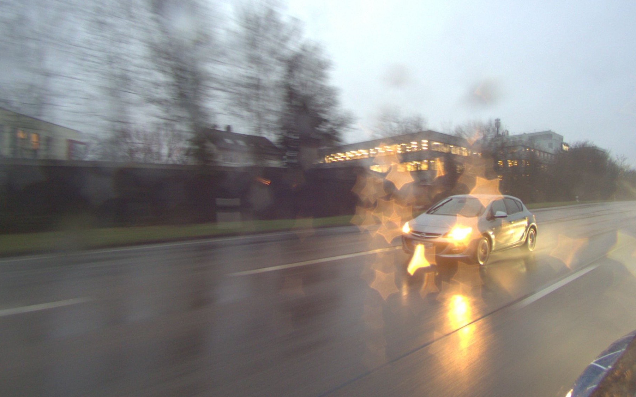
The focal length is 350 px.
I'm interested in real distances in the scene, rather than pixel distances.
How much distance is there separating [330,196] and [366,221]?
6.26m

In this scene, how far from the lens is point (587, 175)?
6403 centimetres

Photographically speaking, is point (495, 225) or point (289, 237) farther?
point (289, 237)

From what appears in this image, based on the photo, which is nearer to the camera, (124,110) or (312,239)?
(312,239)

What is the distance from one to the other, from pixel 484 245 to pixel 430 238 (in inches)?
42.8

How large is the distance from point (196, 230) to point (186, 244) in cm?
307

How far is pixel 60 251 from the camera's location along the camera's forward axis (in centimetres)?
849

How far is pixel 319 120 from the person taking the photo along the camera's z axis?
2159cm

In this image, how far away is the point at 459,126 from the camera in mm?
47274

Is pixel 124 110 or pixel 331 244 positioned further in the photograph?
pixel 124 110

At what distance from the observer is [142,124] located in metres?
14.9

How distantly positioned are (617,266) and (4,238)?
15485 mm

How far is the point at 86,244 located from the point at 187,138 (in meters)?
7.34

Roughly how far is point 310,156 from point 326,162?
1.31 metres

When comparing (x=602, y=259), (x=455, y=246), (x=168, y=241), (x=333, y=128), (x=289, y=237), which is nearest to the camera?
(x=455, y=246)

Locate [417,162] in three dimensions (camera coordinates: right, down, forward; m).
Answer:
(10.36, -3.62, 36.35)

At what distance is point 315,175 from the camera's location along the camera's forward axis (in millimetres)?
21081

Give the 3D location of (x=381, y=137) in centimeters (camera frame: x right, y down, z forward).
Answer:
(548, -502, 2986)

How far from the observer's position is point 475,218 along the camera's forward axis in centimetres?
734

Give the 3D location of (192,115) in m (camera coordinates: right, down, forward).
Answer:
(-5.64, -3.60, 15.73)

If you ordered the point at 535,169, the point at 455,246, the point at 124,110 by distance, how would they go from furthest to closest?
the point at 535,169
the point at 124,110
the point at 455,246

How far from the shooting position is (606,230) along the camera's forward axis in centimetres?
1356

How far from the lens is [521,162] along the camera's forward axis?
4840 centimetres
